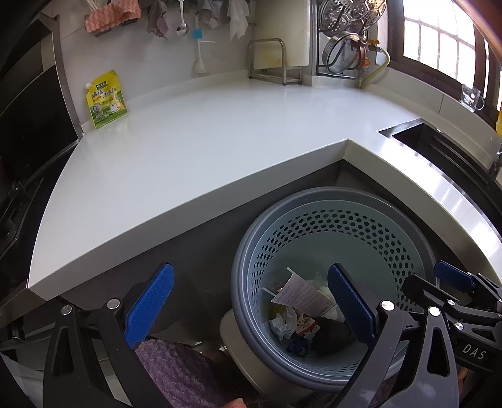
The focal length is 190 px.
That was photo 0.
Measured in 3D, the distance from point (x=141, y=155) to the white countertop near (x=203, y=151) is 10 cm.
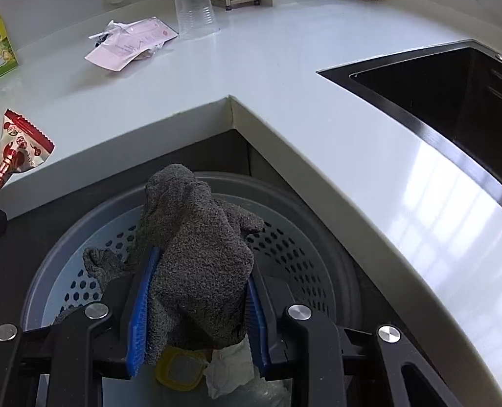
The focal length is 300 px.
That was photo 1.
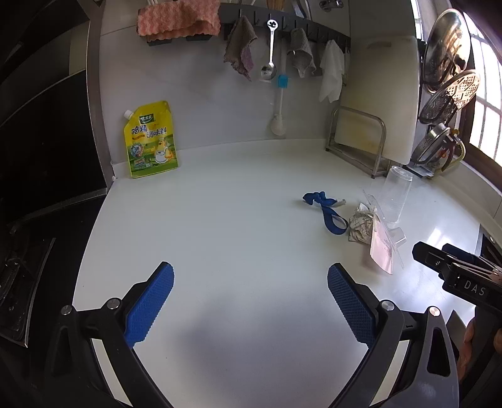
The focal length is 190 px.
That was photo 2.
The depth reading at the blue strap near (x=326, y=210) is 31 cm.
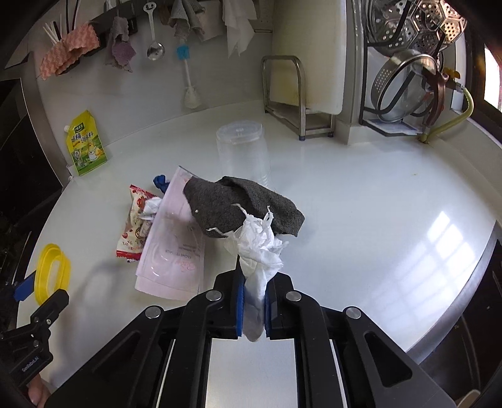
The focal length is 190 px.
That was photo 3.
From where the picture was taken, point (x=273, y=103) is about 46 cm away.
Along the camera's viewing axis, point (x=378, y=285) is 15 cm out.
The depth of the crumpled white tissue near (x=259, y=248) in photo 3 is 10 cm.
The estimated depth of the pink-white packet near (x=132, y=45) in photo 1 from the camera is 32 cm.
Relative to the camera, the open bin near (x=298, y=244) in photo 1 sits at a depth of 26 cm.
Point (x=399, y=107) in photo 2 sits 33 cm from the camera.
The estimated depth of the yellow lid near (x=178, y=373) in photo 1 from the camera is 38 cm.
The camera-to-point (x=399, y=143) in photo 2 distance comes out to 35 cm.
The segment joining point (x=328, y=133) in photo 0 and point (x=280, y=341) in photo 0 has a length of 39 cm.
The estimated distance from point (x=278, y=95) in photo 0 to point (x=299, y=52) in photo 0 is 18 cm.
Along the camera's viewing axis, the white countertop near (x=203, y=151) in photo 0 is 23 cm out.
